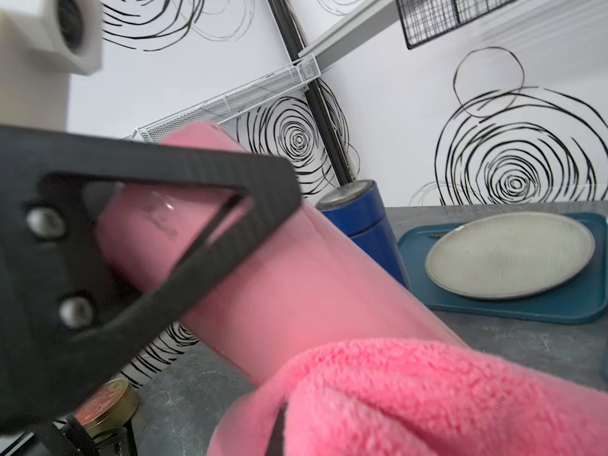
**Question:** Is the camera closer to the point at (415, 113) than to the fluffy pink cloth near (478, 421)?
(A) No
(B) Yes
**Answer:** (A)

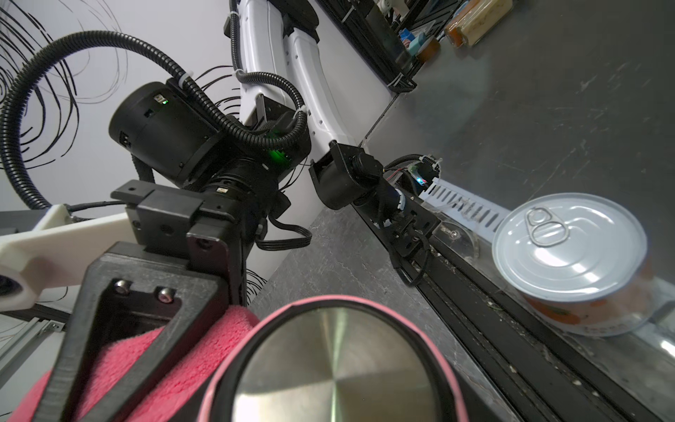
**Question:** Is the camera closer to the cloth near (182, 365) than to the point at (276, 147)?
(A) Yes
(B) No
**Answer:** (A)

